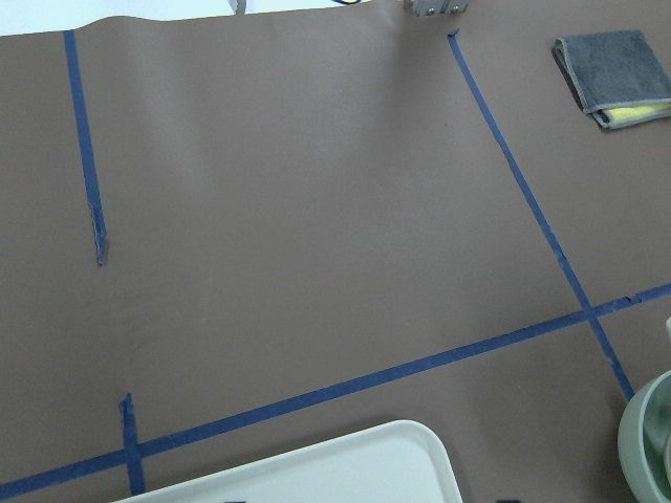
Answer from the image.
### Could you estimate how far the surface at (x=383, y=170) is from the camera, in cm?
I'd estimate 46.9 centimetres.

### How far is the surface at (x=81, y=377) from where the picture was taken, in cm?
Approximately 35.3 centimetres.

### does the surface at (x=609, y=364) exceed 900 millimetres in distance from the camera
No.

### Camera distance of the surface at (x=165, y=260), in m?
0.397 metres from the camera.

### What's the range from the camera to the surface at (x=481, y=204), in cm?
The surface at (x=481, y=204) sits about 47.4 centimetres away.

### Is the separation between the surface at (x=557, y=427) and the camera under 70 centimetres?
Yes.

